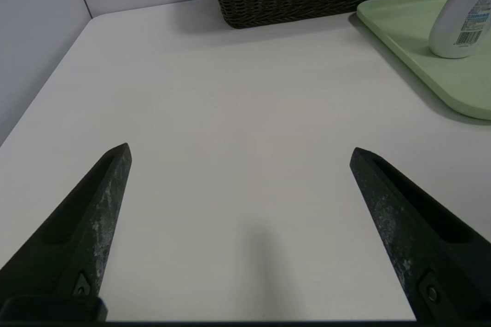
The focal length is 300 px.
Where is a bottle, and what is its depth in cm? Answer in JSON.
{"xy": [461, 25], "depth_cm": 28.1}
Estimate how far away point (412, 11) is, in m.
0.395
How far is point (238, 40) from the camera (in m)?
0.407
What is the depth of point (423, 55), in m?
0.316
